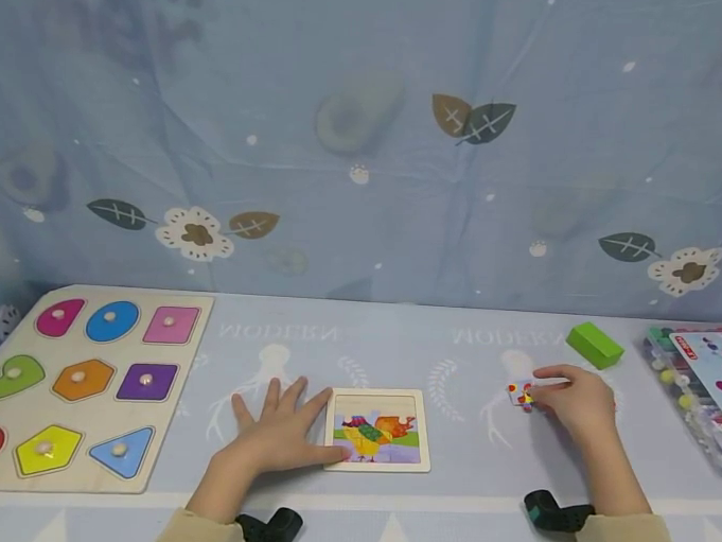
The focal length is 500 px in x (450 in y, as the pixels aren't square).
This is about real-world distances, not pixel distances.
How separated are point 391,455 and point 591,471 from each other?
18.9cm

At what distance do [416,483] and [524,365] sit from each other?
22.5 centimetres

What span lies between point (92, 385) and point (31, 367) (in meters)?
0.080

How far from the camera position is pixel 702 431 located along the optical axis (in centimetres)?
53.0

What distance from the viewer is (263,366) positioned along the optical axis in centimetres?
59.8

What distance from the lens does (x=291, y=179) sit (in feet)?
1.900

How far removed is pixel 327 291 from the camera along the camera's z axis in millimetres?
697

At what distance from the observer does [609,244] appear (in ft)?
2.045

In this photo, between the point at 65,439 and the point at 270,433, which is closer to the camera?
the point at 270,433

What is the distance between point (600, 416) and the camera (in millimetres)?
465

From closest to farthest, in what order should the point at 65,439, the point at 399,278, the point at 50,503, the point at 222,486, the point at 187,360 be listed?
the point at 222,486 → the point at 50,503 → the point at 65,439 → the point at 187,360 → the point at 399,278

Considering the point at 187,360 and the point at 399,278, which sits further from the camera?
the point at 399,278

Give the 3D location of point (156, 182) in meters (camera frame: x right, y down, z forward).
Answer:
(-0.235, -0.113, 0.588)

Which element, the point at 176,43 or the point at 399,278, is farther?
the point at 399,278

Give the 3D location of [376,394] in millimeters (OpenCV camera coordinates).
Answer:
(19, 160, 574)

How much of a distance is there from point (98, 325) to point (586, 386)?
0.580 meters

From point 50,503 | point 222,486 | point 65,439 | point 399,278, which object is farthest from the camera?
point 399,278

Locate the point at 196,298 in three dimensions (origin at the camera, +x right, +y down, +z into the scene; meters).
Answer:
(-0.225, 0.042, 0.685)

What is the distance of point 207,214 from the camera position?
24.33 inches

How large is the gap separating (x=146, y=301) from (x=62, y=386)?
157mm

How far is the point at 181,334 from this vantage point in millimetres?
626

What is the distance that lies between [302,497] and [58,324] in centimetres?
40.2

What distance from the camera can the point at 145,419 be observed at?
527 millimetres
